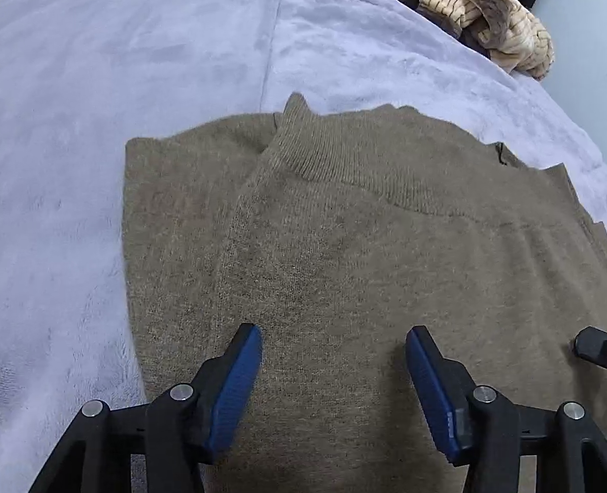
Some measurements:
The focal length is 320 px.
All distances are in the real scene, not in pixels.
Pixel <133, 81> and pixel <220, 381> sit about 215mm from each other.
In the depth comparison of pixel <133, 81> and pixel <389, 393>, the closer one is pixel <389, 393>.
The direct distance between pixel <222, 346> and pixel <406, 274> works out to 92mm.
Ranking pixel <406, 274> and pixel <222, 346> by depth, the farther comes out as pixel <406, 274>.
Measured from the camera, pixel <375, 239> is 154mm away.
